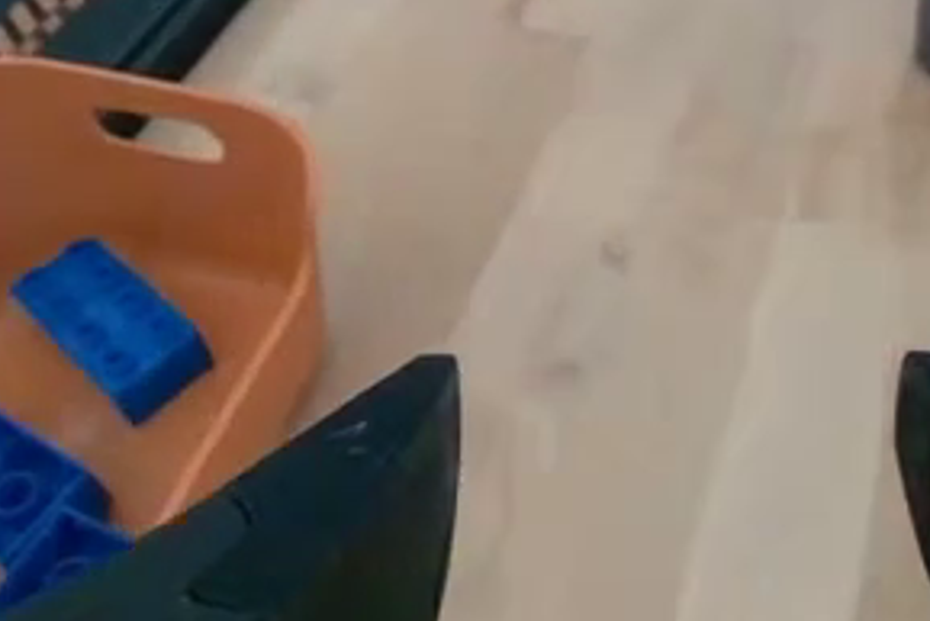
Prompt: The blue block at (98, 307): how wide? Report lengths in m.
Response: 0.032 m.

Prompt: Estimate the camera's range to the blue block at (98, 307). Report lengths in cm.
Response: 33.2 cm.

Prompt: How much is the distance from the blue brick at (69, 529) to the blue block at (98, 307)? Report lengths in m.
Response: 0.078 m.

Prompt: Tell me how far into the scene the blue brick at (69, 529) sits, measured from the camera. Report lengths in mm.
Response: 281 mm.

